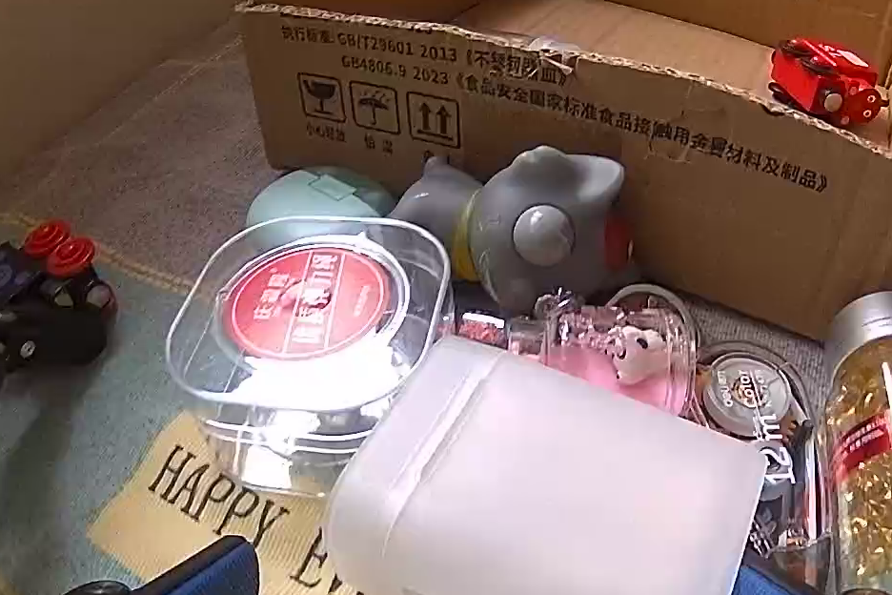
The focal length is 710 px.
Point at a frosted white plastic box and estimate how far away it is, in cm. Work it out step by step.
Position in the image: (568, 527)
Endpoints: (363, 448), (730, 592)
Span in pixels = √((730 − 363)² + (592 − 448)²) = 394 px
Real span ≈ 8.1 cm
Depth = focal length × real span ÷ span in pixels = 710 × 8.1 ÷ 394 = 14.6 cm
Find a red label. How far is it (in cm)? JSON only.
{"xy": [309, 299], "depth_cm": 18.3}
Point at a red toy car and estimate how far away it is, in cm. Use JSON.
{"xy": [817, 75], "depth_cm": 27.8}
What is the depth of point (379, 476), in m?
0.14
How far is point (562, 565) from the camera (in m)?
0.13
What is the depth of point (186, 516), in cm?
18.5
